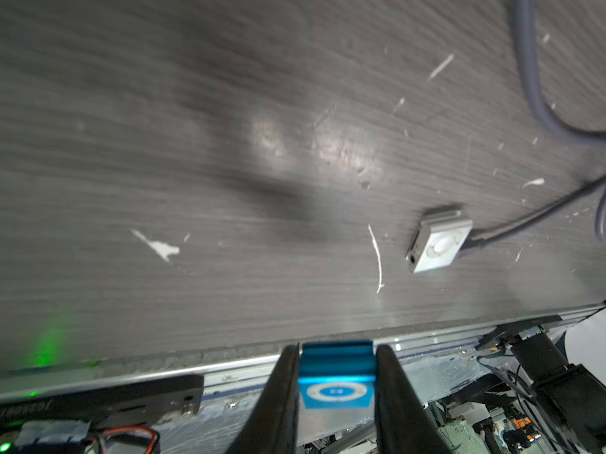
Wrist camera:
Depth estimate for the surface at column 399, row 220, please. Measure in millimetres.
134 mm.
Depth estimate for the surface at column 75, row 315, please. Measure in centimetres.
13 cm.
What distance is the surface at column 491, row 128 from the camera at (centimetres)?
10 cm.
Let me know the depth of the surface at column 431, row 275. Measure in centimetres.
19 cm.
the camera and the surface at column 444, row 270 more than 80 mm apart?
Yes.
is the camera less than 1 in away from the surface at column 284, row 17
No.
